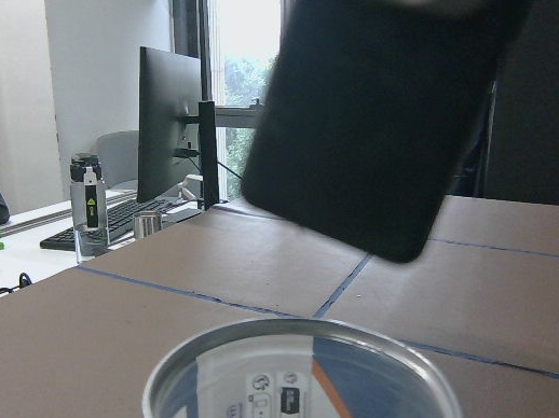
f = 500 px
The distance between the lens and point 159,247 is 0.874m.
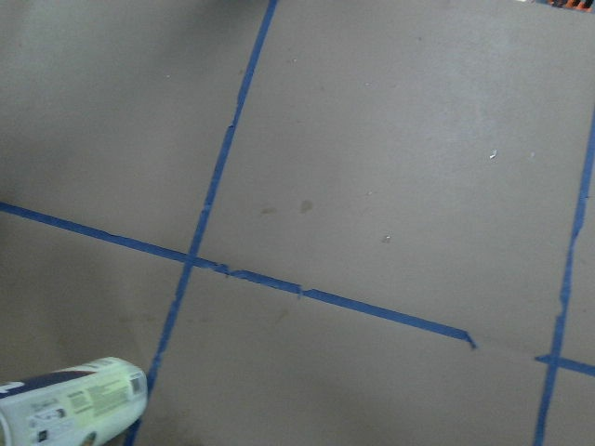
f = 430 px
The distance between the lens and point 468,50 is 0.504m.
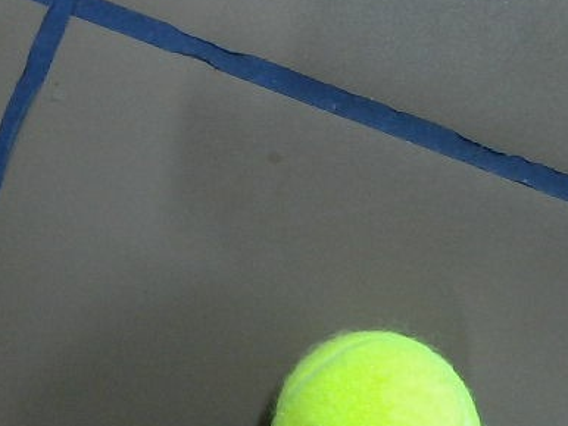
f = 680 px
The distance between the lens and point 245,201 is 0.262m.
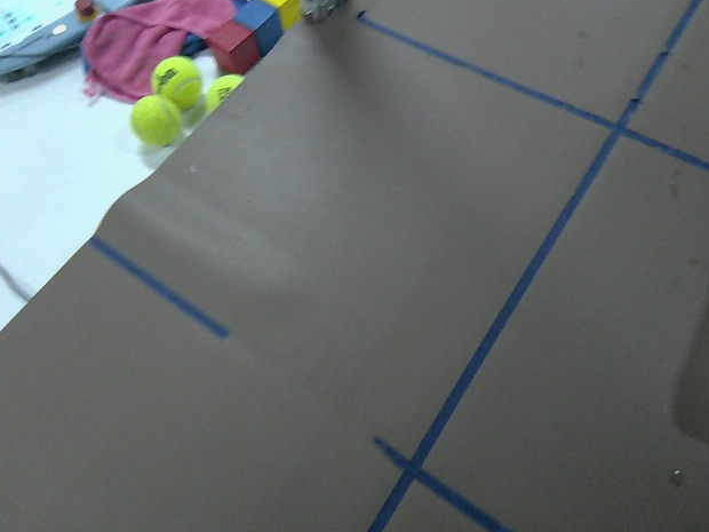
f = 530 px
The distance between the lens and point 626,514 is 0.408m.
